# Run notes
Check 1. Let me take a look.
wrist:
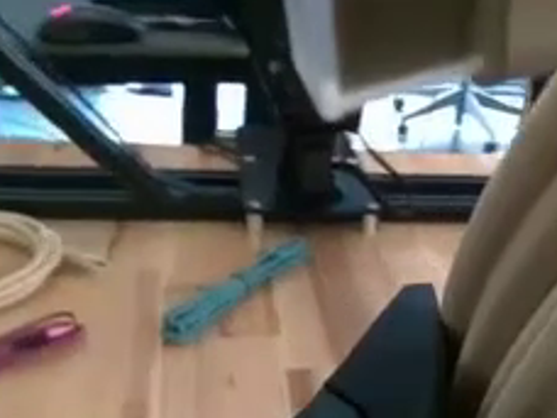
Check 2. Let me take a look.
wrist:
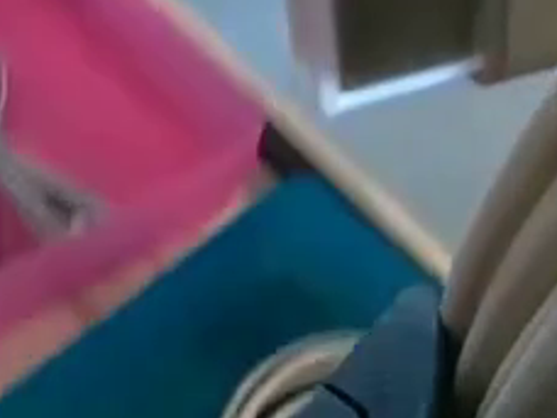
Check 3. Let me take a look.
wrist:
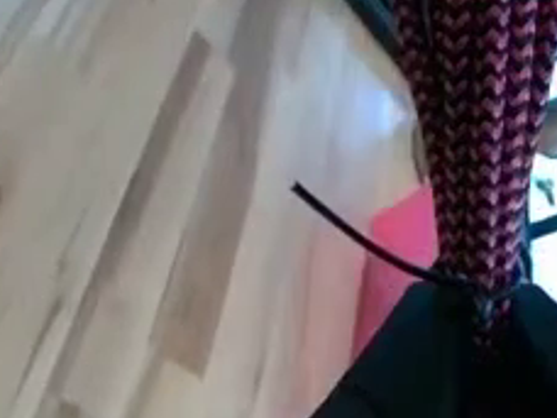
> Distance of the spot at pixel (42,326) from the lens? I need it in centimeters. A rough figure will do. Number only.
39
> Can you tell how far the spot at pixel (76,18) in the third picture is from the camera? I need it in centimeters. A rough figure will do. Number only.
47
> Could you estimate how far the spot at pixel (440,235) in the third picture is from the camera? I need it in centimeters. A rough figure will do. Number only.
10
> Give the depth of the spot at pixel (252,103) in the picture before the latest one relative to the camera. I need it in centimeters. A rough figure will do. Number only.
43
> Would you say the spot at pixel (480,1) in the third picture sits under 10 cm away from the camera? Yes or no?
yes
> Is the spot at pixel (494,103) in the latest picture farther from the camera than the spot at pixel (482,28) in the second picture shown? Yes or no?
yes
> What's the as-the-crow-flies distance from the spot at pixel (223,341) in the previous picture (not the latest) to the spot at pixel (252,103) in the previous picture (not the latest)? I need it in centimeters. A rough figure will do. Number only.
13
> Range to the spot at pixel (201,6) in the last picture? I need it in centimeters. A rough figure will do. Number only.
57
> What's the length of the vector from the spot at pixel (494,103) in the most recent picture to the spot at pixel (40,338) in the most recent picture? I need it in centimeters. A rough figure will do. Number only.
33
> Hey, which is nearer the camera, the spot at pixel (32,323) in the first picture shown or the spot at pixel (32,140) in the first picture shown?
spot at pixel (32,323) in the first picture shown
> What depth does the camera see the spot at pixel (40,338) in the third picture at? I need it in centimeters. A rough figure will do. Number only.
38
